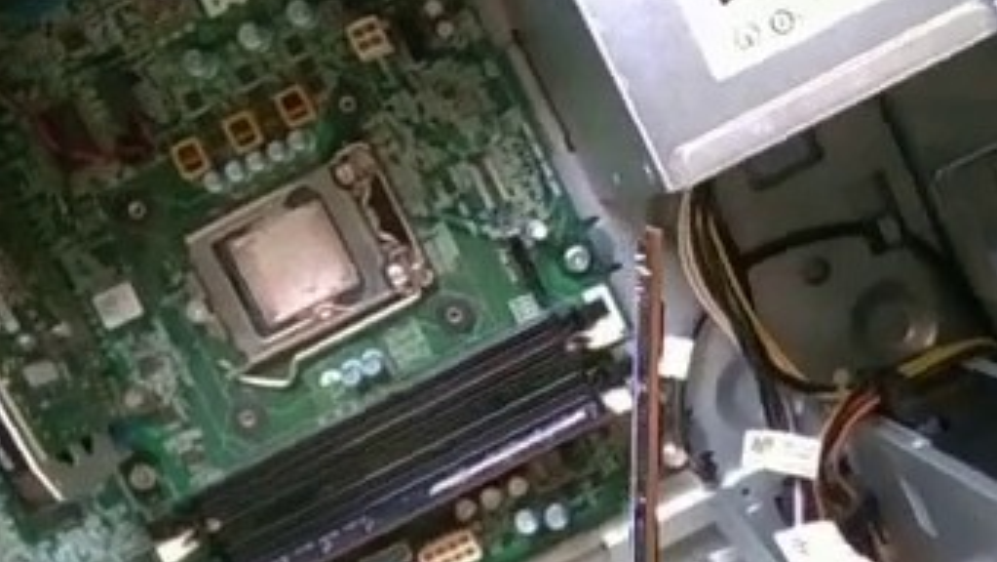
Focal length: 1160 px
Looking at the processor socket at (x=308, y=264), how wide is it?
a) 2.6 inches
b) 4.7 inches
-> a
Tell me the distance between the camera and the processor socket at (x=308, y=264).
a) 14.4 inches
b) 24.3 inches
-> a
